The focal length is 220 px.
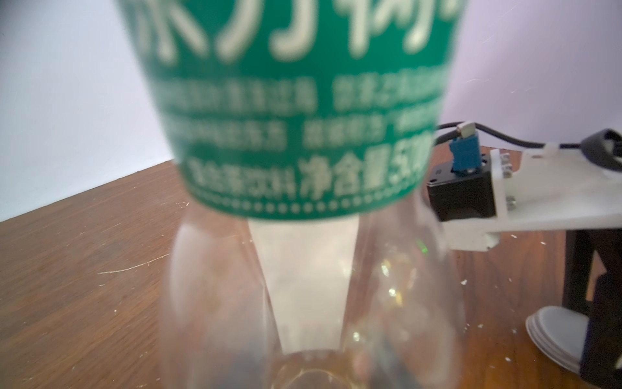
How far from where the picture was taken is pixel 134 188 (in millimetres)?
388

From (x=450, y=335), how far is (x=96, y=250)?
365mm

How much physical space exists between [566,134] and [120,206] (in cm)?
77.6

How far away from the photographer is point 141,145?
17.78 inches

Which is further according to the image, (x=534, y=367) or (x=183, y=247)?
(x=183, y=247)

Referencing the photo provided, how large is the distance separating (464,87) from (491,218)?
1.481 feet

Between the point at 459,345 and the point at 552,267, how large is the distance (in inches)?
5.31

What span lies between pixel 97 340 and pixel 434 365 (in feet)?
0.82

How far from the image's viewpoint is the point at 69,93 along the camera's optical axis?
1.169ft

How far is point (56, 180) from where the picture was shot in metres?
0.36

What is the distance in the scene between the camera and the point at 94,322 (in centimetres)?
18.4

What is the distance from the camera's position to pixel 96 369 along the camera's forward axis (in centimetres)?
15.5

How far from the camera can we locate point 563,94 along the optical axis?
0.38 m

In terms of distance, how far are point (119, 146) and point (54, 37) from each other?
0.16 m

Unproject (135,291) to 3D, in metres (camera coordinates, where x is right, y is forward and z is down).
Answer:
(-0.166, 0.206, 0.071)

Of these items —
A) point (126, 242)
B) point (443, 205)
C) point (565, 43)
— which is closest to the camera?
point (443, 205)

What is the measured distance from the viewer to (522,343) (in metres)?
0.15

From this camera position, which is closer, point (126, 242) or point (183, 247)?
point (183, 247)

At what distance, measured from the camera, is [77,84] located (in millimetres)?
362

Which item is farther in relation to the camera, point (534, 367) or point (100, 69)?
point (100, 69)

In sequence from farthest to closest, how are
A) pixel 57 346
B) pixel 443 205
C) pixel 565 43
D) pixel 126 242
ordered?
pixel 565 43
pixel 126 242
pixel 57 346
pixel 443 205

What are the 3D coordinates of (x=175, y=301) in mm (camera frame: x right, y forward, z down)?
(-113, 182, 71)

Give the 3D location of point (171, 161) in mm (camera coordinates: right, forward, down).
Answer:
(-314, 490, -103)
